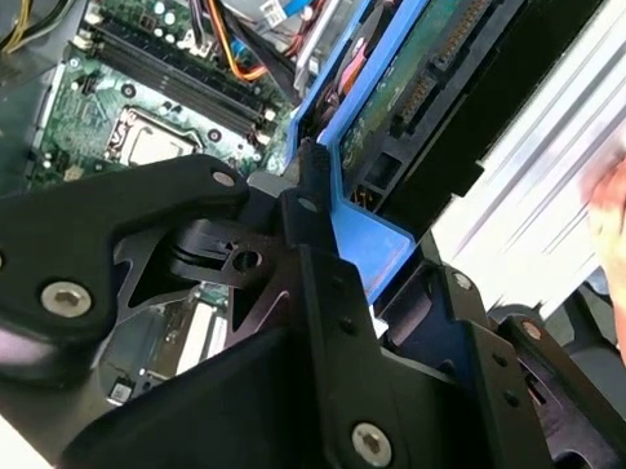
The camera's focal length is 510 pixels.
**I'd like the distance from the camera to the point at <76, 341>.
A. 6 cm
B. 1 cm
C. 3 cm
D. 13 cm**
A

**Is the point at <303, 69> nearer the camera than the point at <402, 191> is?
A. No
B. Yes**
A

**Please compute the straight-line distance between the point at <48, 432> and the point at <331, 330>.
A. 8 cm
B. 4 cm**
B

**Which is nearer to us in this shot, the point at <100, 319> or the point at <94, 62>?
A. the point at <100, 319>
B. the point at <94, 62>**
A

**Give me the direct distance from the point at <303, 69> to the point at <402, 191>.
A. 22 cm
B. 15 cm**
A

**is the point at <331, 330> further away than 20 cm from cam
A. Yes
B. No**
B

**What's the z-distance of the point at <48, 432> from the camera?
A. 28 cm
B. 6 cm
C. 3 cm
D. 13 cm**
B

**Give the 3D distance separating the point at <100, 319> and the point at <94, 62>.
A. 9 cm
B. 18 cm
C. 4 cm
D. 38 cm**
D

